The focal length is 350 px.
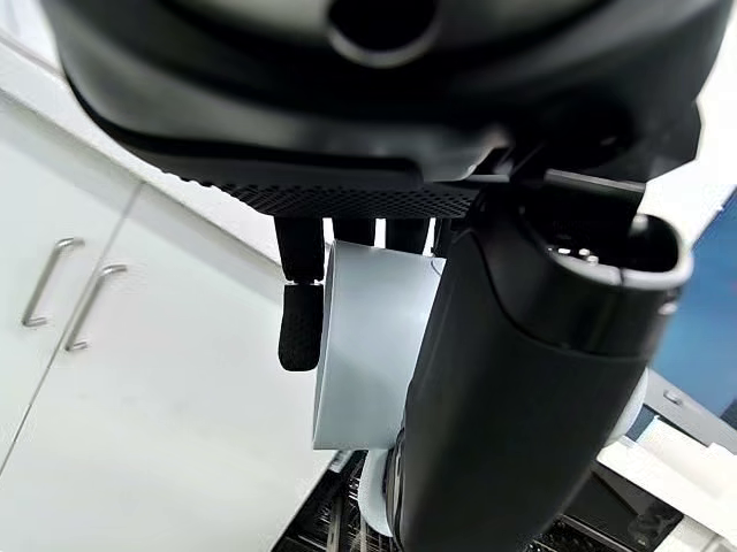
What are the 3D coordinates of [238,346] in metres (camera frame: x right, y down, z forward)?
(-0.209, 0.083, 0.502)

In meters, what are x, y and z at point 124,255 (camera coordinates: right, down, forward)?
(-0.342, -0.043, 0.462)

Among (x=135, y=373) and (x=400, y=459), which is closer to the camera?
(x=400, y=459)

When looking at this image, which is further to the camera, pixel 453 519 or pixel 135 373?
pixel 135 373

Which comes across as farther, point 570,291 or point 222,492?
point 222,492

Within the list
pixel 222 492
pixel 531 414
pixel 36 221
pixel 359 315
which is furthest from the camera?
pixel 222 492

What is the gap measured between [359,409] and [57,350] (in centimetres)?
55.9

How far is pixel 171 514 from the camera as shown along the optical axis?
54.0 centimetres

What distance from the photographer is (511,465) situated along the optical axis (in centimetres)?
7.9

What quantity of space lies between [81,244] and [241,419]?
316 mm

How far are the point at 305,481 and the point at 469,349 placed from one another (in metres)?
0.580

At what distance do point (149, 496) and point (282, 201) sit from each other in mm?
650

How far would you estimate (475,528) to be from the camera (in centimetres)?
8.9

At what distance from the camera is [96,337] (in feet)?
1.569

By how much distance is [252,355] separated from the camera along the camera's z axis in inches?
19.94

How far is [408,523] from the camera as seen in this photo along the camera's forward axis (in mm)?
98

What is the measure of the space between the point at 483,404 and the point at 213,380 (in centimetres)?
51.9

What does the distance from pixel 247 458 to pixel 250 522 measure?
115 mm

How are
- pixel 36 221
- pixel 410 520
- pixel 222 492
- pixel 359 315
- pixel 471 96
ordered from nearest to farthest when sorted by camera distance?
pixel 471 96 → pixel 410 520 → pixel 359 315 → pixel 36 221 → pixel 222 492

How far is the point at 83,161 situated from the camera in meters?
0.434

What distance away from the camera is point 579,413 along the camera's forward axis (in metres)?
0.071

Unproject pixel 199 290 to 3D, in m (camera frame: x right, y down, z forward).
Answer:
(-0.253, 0.002, 0.480)

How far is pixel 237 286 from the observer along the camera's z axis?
48.4cm
